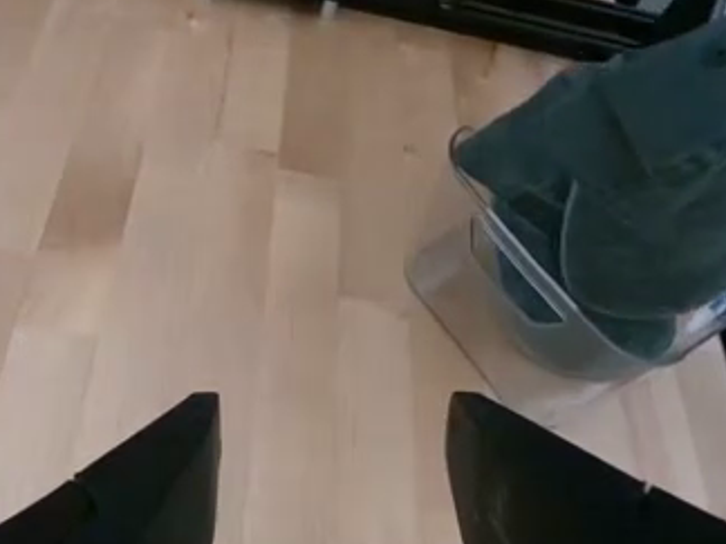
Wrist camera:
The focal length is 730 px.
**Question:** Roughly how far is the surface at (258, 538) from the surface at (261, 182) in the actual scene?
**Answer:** ~25.1 centimetres.

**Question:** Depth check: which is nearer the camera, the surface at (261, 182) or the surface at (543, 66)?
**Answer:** The surface at (261, 182).

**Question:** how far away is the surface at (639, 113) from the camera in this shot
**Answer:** ~33.6 centimetres.

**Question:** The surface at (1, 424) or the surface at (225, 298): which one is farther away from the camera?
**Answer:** The surface at (225, 298).

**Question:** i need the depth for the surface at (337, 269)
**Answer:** ~48.9 centimetres.

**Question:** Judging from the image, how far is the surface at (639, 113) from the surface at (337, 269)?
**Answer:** ~21.6 centimetres.

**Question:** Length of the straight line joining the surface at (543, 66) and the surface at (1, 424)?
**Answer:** ~56.4 centimetres.

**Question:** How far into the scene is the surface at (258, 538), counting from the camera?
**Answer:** ~36.8 centimetres.

